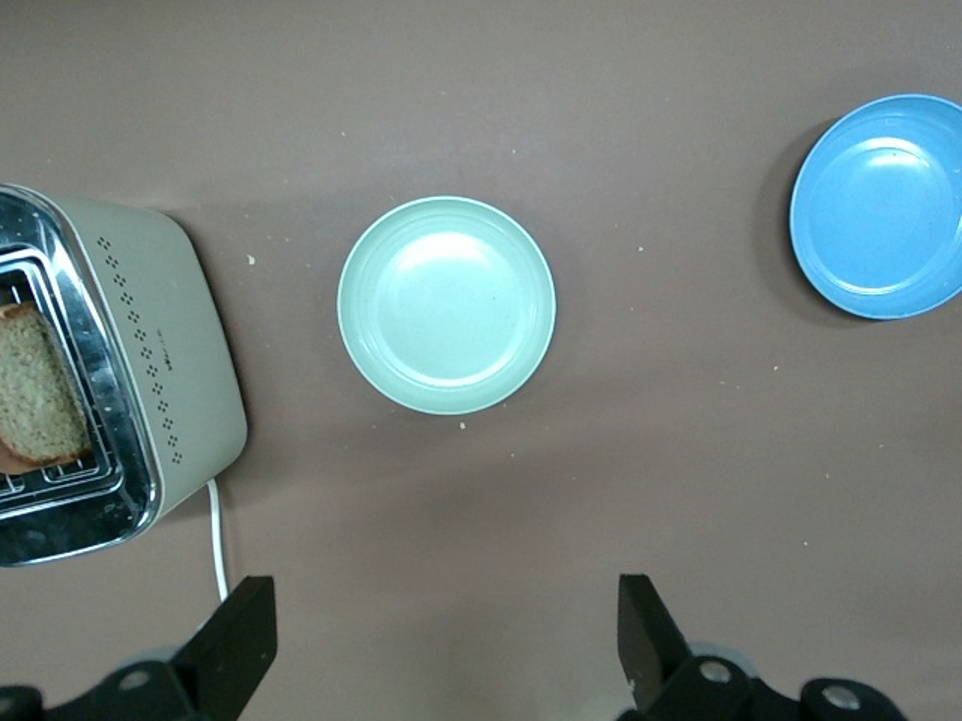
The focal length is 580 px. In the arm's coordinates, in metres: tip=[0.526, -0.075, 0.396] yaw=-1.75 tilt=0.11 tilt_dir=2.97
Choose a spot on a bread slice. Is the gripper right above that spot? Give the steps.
Bread slice: at (45, 434)
Where the gripper would land: (474, 352)
Offset right in the image ≈ -0.272 m
Offset up in the image ≈ -0.017 m
Image right, in the arm's axes = (cos(yaw), sin(yaw)) = (cos(-1.75), sin(-1.75)) = (-0.178, -0.984)
Image up, in the arm's axes = (-sin(yaw), cos(yaw)) = (0.984, -0.178)
Move = offset right × image right + offset up × image up = -0.272 × (-0.178, -0.984) + (-0.017) × (0.984, -0.178) = (0.032, 0.271) m
New position = tip + move = (0.526, -0.075) + (0.032, 0.271) = (0.558, 0.196) m
Length of the move = √(0.032² + 0.271²) = 0.273 m
Lined up (within 0.02 m)? 0.273 ≥ 0.02, so no
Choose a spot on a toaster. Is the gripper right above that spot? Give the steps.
Toaster: at (111, 274)
Where the gripper would land: (474, 352)
Offset right in the image ≈ -0.244 m
Offset up in the image ≈ 0.083 m
Image right, in the arm's axes = (cos(yaw), sin(yaw)) = (cos(-1.75), sin(-1.75)) = (-0.178, -0.984)
Image up, in the arm's axes = (-sin(yaw), cos(yaw)) = (0.984, -0.178)
Move = offset right × image right + offset up × image up = -0.244 × (-0.178, -0.984) + 0.083 × (0.984, -0.178) = (0.125, 0.225) m
New position = tip + move = (0.526, -0.075) + (0.125, 0.225) = (0.651, 0.150) m
Length of the move = √(0.125² + 0.225²) = 0.257 m
Lined up (within 0.02 m)? 0.257 ≥ 0.02, so no
